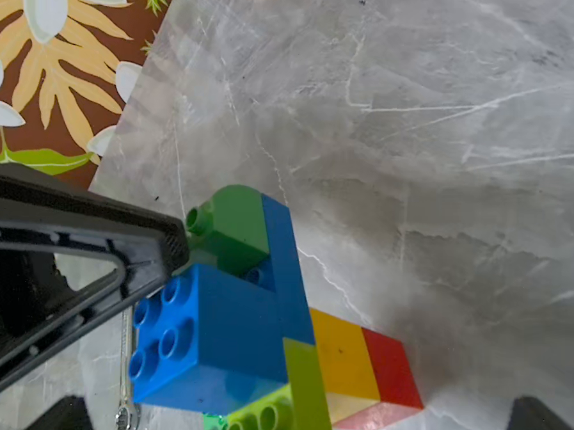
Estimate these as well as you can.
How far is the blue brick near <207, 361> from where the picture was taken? Roughly 4.9in from the viewpoint.
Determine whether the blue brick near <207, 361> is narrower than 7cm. Yep
